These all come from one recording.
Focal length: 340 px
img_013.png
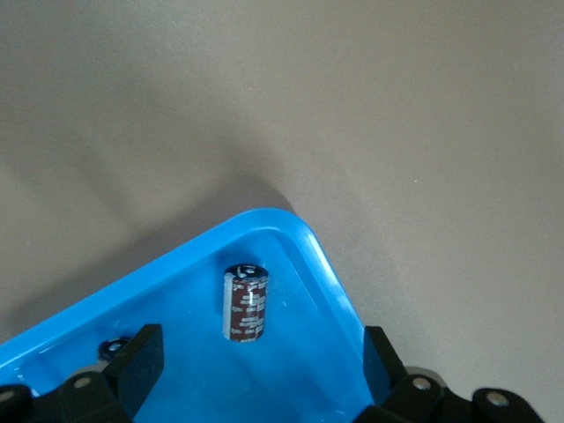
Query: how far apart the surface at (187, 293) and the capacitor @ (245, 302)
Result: approximately 53 mm
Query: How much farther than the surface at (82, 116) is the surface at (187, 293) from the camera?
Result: approximately 34 mm
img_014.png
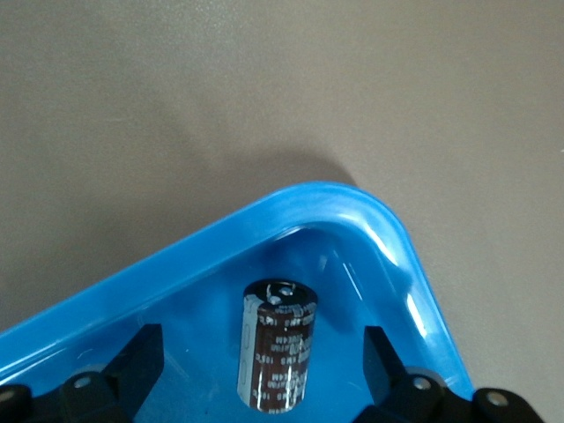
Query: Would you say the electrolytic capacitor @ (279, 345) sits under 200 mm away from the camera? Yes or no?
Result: yes
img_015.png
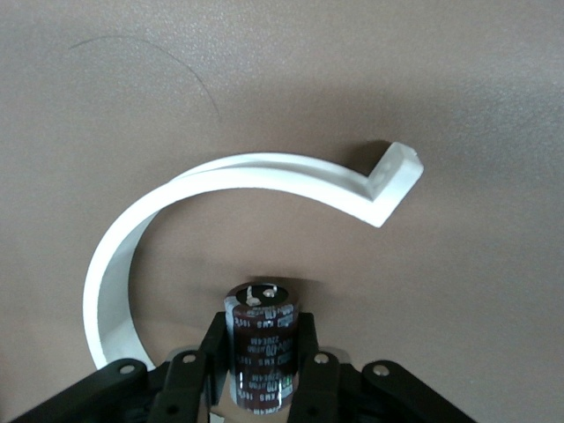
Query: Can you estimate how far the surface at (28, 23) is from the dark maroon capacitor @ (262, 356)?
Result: approximately 156 mm
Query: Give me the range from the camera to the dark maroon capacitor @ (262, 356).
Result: approximately 129 mm
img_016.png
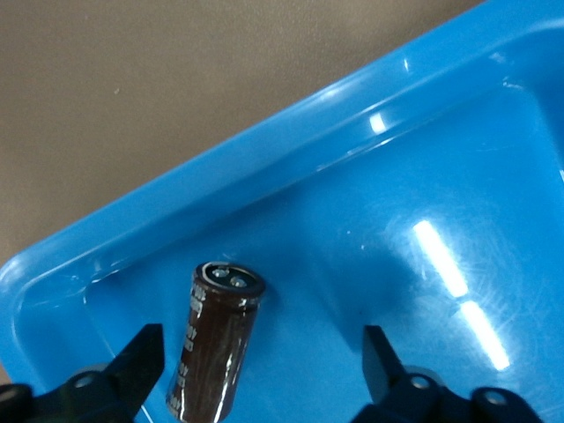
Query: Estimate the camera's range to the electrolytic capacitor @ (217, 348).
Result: approximately 130 mm
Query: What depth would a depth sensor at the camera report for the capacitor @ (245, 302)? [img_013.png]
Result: approximately 221 mm
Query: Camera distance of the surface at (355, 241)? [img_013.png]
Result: approximately 255 mm
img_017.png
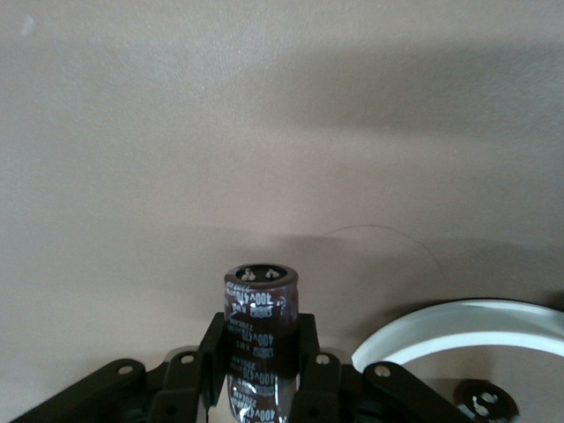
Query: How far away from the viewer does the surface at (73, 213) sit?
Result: approximately 197 mm
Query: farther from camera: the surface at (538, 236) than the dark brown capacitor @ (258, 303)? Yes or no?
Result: yes
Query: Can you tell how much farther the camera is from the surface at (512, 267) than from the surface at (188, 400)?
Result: approximately 78 mm
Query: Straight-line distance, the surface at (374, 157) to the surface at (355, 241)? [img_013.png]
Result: approximately 63 mm
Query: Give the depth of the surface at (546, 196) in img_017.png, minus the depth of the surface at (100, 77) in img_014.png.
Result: 22 mm
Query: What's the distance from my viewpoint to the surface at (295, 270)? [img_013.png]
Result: approximately 254 mm
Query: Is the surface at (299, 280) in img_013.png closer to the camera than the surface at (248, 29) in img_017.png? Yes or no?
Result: no
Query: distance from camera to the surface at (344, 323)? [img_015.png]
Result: approximately 162 mm
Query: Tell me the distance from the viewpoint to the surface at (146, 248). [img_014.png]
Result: approximately 148 mm
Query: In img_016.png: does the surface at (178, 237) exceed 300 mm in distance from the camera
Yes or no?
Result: no
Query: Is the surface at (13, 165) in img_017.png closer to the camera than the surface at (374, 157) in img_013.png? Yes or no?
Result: yes
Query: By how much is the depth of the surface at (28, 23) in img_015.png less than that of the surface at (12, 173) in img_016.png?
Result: 33 mm
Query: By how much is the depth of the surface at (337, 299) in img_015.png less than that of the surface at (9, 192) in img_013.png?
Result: 62 mm
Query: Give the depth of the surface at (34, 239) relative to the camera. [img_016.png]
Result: approximately 168 mm
